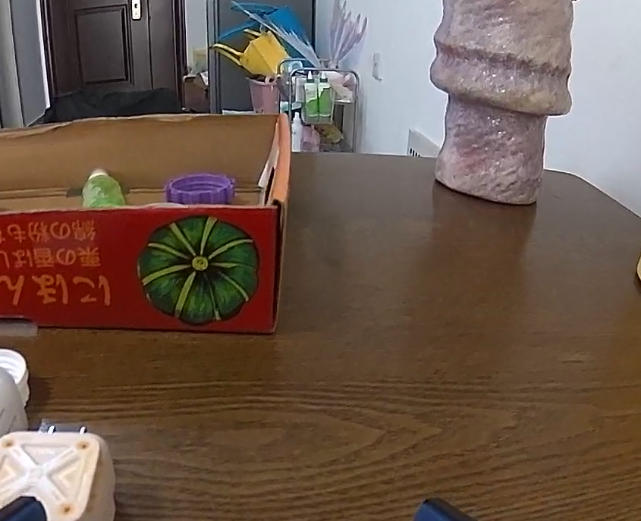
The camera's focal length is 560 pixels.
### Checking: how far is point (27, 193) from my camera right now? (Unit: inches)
18 inches.

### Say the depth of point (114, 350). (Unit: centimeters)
27 centimeters.

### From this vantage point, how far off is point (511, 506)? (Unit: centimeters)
20 centimeters.

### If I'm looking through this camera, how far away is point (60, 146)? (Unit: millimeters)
454 millimeters.

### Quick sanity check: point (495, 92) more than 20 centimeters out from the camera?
Yep.

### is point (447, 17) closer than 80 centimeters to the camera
Yep.

